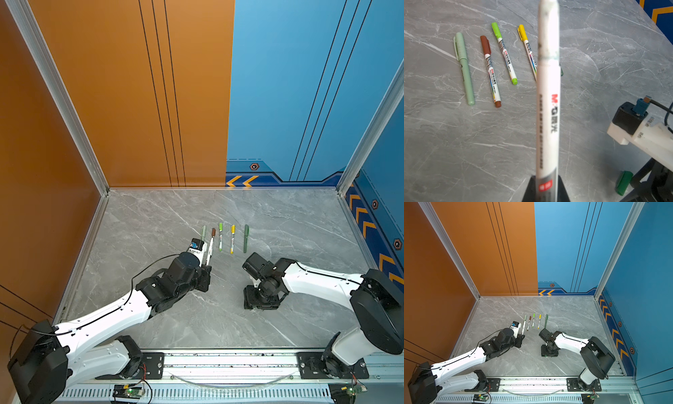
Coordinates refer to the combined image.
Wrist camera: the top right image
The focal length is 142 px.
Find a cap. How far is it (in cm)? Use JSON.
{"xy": [623, 182], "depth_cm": 23.5}
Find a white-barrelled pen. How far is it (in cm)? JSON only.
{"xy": [547, 109], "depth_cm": 5.8}
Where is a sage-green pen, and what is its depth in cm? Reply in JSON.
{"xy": [464, 70], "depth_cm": 24.0}
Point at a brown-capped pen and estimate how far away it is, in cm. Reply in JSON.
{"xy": [490, 72], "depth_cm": 24.9}
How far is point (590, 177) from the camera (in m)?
0.233
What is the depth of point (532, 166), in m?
0.216
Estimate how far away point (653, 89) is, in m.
0.367
